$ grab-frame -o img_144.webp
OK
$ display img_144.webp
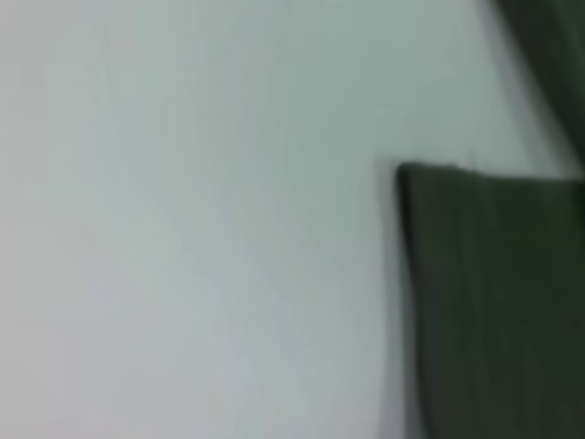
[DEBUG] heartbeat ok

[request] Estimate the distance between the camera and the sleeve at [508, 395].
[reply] About 255 millimetres
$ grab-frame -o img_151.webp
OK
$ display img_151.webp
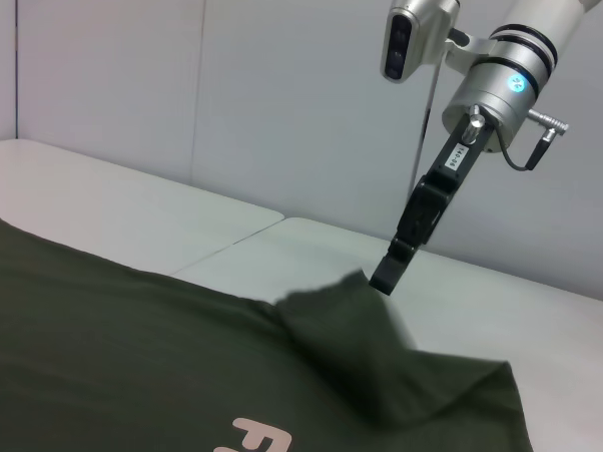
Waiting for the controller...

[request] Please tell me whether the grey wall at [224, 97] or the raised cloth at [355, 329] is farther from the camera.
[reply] The grey wall
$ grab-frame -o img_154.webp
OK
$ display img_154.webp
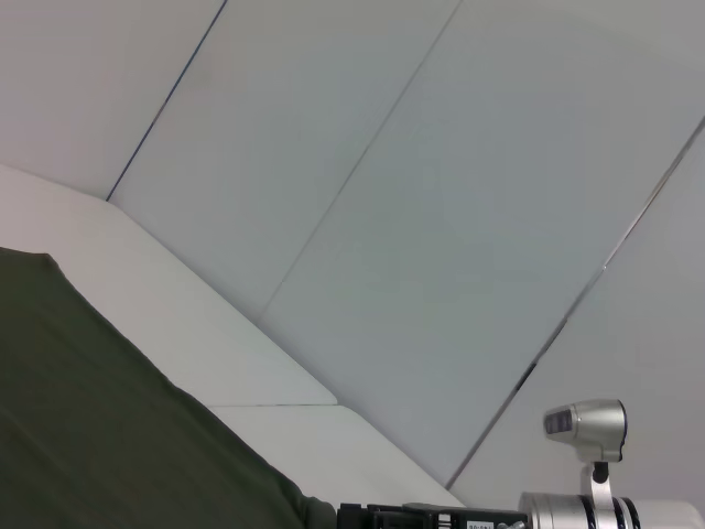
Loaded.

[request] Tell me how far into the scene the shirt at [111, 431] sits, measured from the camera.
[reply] About 520 millimetres
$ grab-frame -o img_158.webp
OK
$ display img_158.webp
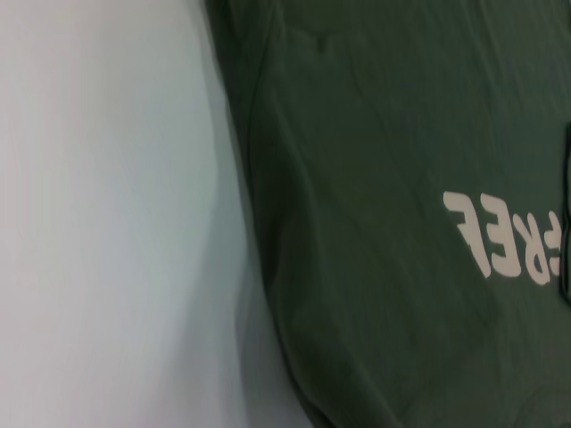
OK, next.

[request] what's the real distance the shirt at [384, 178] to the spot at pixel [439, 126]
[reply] About 77 millimetres
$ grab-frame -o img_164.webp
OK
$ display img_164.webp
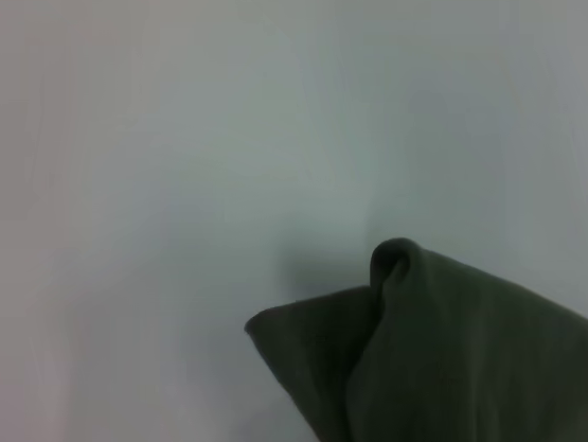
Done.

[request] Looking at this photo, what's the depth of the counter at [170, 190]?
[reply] About 260 millimetres
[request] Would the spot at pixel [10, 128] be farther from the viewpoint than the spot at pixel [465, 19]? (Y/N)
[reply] N
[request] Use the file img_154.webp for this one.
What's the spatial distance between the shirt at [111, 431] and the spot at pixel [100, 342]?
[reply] About 152 millimetres
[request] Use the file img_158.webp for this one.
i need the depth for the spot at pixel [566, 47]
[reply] About 527 millimetres
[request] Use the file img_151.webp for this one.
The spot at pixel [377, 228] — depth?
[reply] About 941 millimetres
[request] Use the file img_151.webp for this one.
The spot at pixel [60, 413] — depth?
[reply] About 439 millimetres
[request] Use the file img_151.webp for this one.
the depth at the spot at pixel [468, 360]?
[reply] About 600 millimetres
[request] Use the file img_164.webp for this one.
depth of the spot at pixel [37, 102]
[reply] About 254 millimetres
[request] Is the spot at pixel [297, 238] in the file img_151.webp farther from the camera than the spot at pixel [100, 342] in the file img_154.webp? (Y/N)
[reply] Y
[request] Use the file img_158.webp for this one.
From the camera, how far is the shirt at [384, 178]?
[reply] About 291 millimetres
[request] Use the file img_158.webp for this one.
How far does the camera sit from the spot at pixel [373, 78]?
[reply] About 311 millimetres
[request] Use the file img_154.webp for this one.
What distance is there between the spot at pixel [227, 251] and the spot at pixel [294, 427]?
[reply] About 407 millimetres
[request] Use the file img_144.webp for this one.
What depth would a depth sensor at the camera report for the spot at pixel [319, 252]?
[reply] About 245 millimetres
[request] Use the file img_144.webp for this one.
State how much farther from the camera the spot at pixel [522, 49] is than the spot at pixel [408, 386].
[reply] About 67 millimetres
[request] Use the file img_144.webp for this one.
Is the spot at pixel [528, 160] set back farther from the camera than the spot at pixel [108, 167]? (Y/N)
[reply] Y
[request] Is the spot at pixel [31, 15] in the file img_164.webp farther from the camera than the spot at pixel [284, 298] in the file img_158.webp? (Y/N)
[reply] Y
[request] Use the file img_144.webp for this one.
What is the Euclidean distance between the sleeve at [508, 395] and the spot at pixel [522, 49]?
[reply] About 103 millimetres
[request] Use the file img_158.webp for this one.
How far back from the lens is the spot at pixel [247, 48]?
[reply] About 248 millimetres
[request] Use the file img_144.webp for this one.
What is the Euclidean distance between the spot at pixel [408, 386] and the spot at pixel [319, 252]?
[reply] About 34 millimetres
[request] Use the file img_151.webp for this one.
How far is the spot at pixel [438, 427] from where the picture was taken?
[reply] About 489 millimetres
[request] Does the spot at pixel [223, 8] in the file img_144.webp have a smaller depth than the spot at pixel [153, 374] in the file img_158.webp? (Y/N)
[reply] N
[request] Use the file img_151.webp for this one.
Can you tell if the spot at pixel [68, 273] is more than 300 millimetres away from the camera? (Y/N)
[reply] Y
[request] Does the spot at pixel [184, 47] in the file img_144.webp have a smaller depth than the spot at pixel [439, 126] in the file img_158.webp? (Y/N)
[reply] Y
